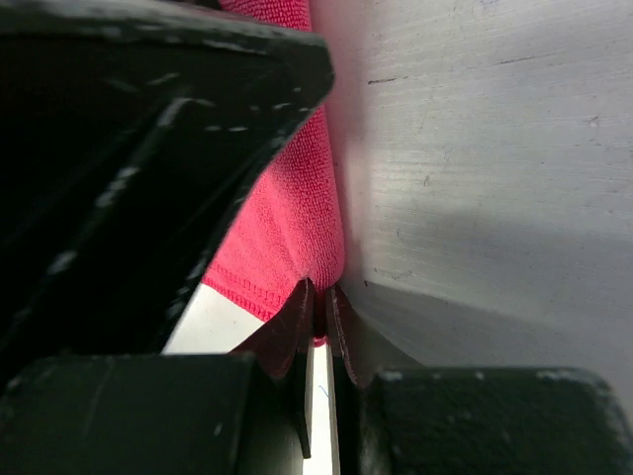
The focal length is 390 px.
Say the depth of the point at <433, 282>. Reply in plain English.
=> Looking through the camera, the point at <433, 282> is about 0.12m away.
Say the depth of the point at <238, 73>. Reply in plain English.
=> Looking through the camera, the point at <238, 73> is about 0.07m away.
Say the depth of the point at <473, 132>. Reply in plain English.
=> Looking through the camera, the point at <473, 132> is about 0.09m away.
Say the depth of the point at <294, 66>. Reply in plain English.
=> Looking through the camera, the point at <294, 66> is about 0.07m away.
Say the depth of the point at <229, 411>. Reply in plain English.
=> Looking through the camera, the point at <229, 411> is about 0.03m away.
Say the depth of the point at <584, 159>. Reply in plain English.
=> Looking through the camera, the point at <584, 159> is about 0.08m away.
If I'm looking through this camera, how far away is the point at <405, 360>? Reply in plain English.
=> As far as I can tell, the point at <405, 360> is 0.08m from the camera.
